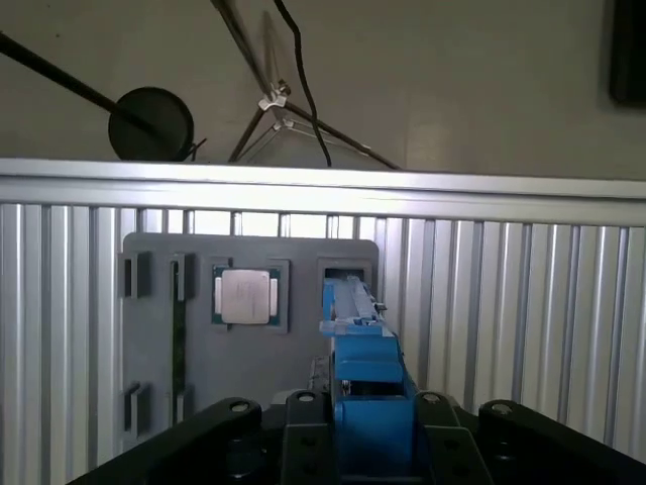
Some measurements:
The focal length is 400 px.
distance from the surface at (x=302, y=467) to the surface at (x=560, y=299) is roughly 12.8 inches
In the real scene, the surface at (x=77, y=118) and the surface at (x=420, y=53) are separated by 38.9 inches, point to point.
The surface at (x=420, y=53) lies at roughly 44.2 inches from the camera.
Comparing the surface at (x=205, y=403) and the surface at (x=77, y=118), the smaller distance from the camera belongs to the surface at (x=205, y=403).
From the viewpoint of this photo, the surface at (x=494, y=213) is 13.0 inches away.
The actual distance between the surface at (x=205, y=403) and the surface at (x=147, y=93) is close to 39.1 inches.
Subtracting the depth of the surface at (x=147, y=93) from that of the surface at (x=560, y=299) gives -28.9 inches.
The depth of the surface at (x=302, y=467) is 3.1 inches.
